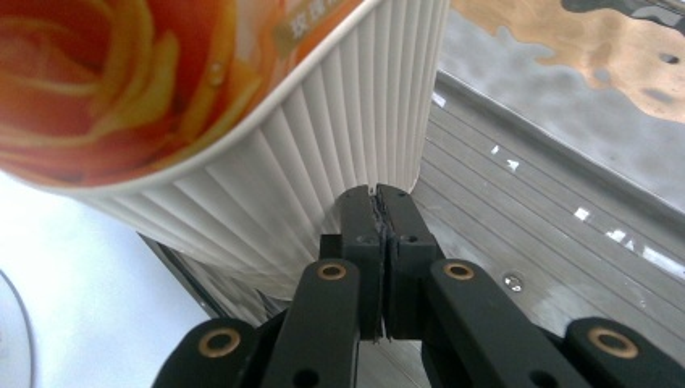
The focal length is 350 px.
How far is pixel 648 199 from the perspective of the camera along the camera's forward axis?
0.15 m

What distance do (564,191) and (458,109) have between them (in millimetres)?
64

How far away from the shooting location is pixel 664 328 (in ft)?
0.45

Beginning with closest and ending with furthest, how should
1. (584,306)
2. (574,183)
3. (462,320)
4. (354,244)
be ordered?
(462,320) < (354,244) < (584,306) < (574,183)

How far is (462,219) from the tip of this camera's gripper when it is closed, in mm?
67

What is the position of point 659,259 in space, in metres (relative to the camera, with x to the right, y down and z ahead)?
(0.133, 0.028, 0.146)

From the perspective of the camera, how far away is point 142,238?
17.3 cm

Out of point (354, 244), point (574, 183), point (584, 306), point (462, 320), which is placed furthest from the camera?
point (574, 183)

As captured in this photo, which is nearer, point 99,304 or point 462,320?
point 462,320

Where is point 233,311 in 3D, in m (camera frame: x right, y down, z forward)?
(-0.049, 0.053, 0.157)

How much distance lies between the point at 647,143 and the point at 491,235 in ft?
0.23

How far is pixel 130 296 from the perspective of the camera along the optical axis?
161 mm

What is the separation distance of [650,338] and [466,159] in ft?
0.33

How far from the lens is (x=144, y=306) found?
0.16 m

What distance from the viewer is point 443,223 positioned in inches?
6.31

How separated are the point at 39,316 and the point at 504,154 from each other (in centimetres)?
23.3

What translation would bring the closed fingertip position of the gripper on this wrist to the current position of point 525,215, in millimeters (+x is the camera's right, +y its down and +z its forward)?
(74, 4, 46)

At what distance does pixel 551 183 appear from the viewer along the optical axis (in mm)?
163

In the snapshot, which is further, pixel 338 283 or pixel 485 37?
pixel 485 37

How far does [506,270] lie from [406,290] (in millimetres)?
91

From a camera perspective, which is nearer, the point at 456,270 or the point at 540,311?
the point at 456,270

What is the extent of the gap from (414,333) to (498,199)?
105 millimetres

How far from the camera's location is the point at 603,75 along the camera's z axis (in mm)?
133

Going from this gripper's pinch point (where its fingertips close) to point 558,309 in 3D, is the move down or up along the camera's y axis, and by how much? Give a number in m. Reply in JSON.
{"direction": "down", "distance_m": 0.041}

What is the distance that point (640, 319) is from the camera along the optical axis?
138 millimetres

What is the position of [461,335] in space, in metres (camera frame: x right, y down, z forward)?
(0.019, 0.023, 0.057)

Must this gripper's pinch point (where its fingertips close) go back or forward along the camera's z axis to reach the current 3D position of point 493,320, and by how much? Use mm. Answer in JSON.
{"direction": "back", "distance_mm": 56}
